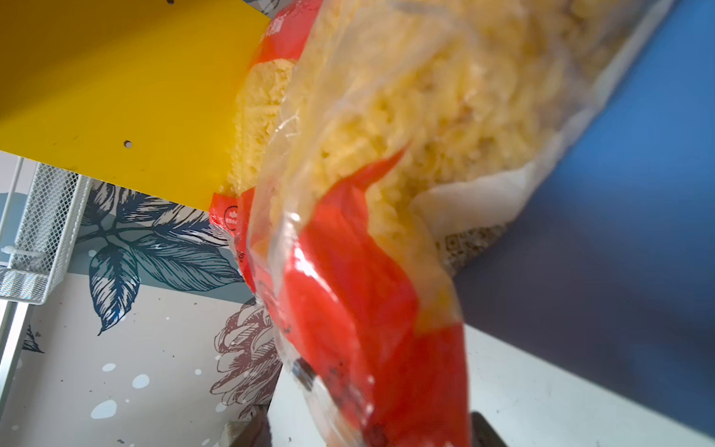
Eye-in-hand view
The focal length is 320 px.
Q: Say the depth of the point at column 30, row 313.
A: 0.446 meters
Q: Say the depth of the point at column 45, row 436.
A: 0.482 meters
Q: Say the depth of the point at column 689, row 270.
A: 0.060 meters
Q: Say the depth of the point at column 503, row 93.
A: 0.071 meters
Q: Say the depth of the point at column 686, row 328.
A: 0.058 meters
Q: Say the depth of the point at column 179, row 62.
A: 0.319 meters
